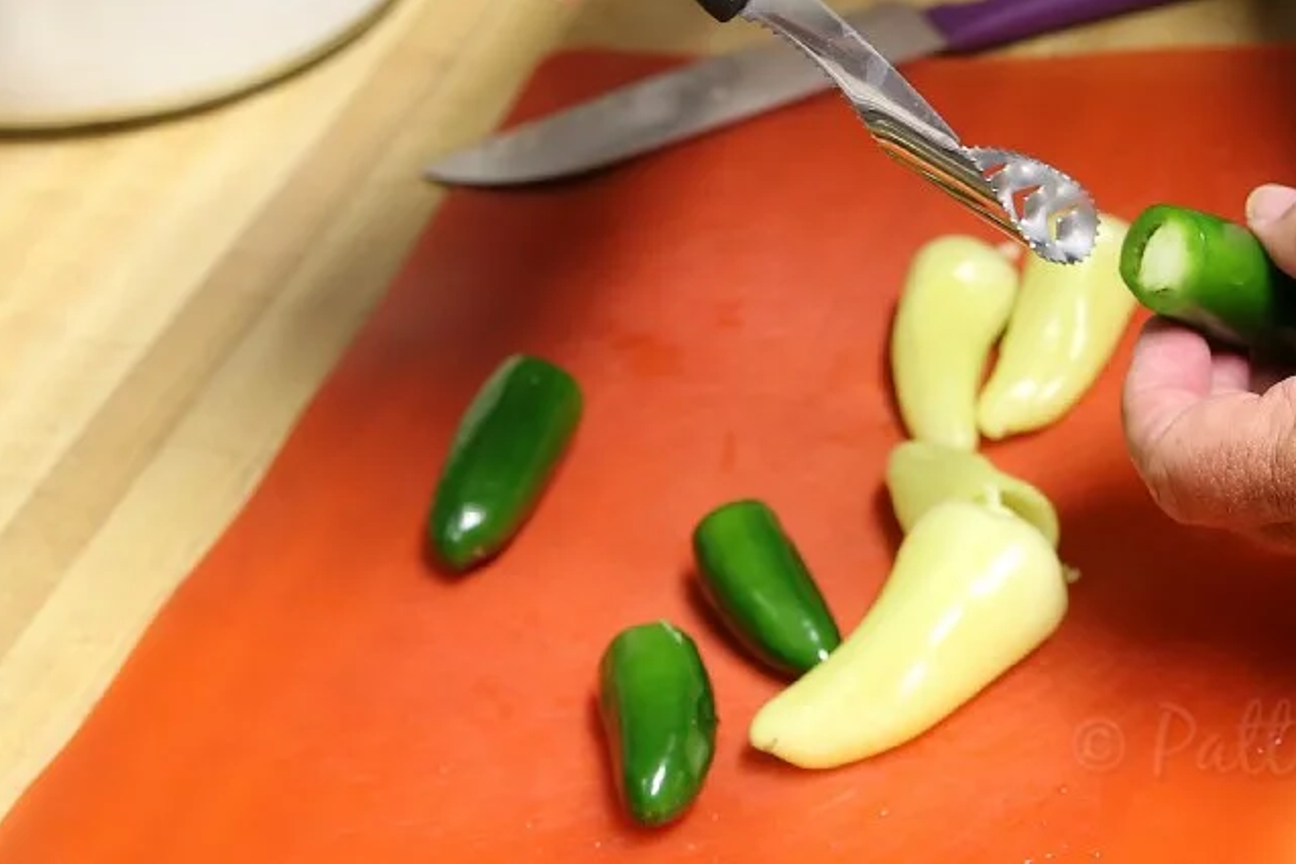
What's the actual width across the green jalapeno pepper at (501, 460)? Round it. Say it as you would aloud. One inch.
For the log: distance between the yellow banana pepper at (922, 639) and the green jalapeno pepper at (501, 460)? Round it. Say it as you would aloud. Four inches.
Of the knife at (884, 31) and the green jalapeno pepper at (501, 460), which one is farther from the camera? The knife.
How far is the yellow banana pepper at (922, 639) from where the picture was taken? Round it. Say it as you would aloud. Twenty-four inches.
